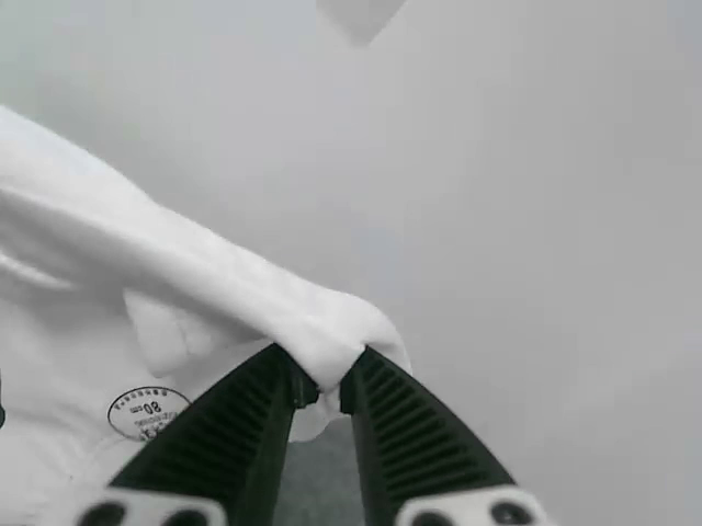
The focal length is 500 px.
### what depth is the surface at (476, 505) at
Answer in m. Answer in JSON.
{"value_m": 0.073}

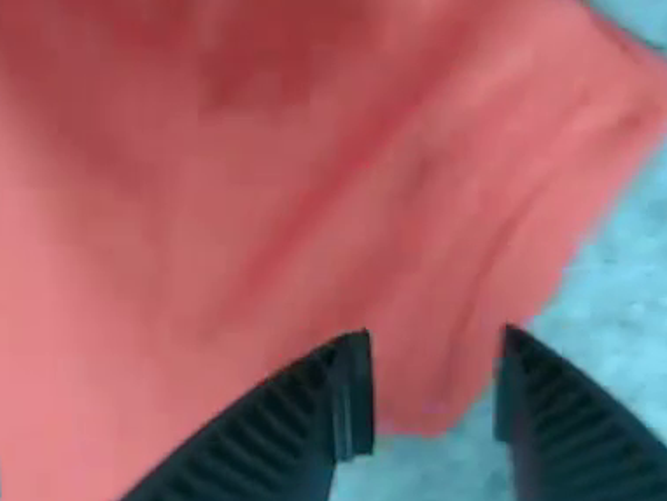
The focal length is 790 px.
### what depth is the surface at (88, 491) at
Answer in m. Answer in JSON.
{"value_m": 0.215}

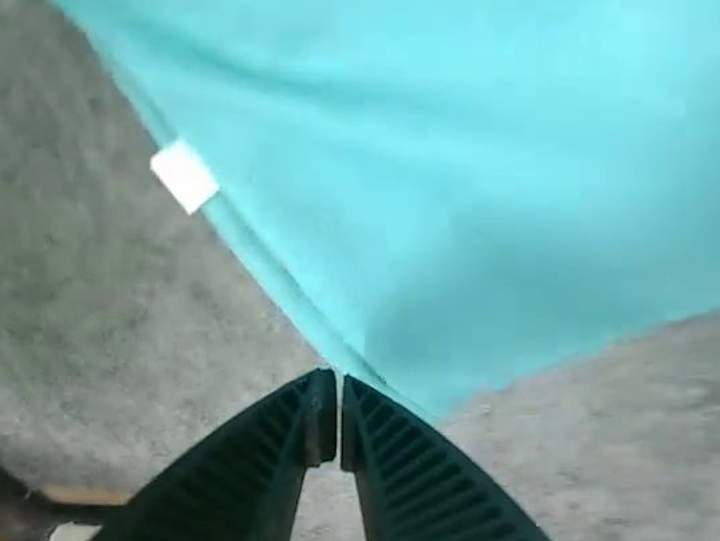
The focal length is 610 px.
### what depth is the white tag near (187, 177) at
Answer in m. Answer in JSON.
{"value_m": 0.161}

